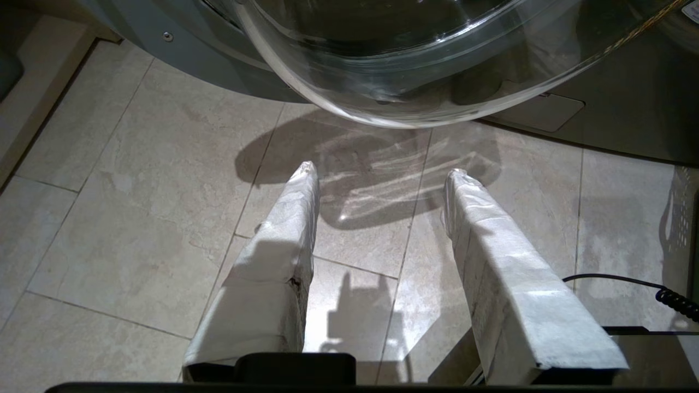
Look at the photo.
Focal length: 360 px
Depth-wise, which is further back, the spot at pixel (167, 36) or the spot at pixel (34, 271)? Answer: spot at pixel (34, 271)
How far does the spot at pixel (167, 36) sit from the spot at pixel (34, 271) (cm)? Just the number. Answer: 67.5
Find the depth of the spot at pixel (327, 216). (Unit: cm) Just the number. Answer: 71.7
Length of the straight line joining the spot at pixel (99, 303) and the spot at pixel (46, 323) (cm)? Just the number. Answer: 9.9
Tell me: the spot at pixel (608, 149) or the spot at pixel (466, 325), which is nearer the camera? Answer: spot at pixel (466, 325)
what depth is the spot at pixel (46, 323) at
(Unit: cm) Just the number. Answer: 65.2
